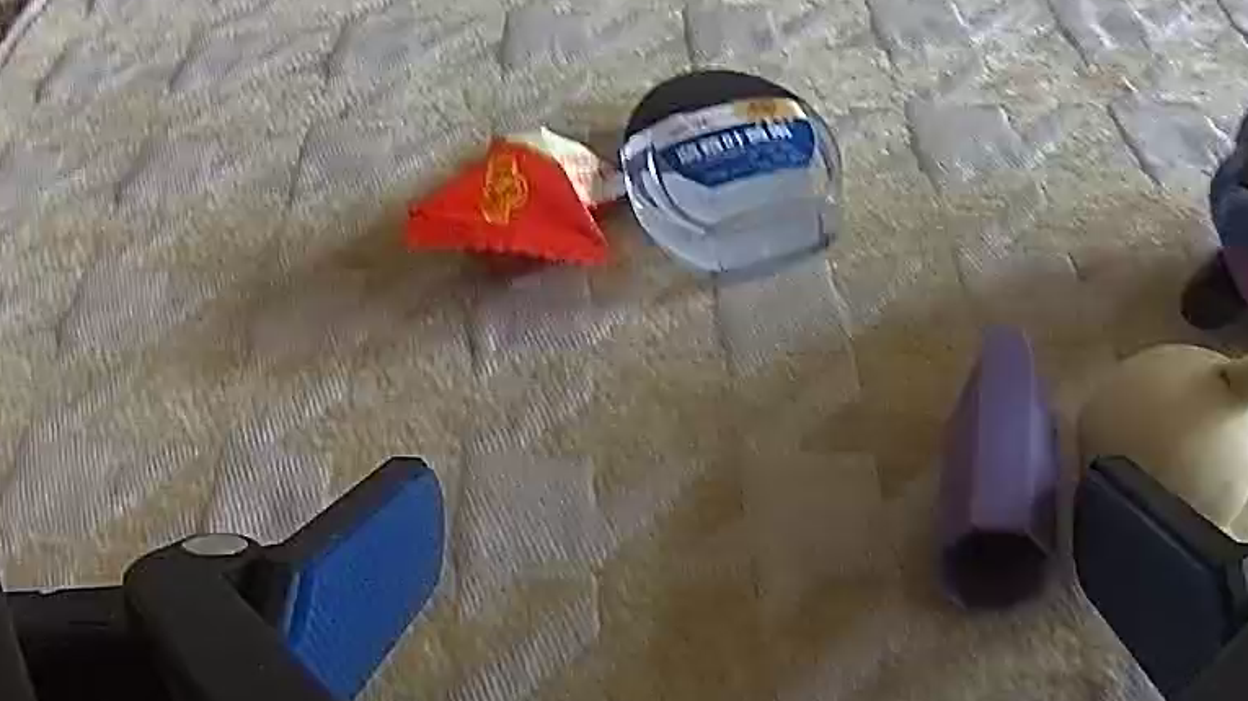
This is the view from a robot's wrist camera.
<question>Hit the purple tube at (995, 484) sideways toward the farthest side edge of the frame. Which way is that, left or right?</question>
<answer>left</answer>
<question>If this photo were rotated 90 degrees counterclockwise, would the purple tube end up nearer the top or bottom?</question>
<answer>top</answer>
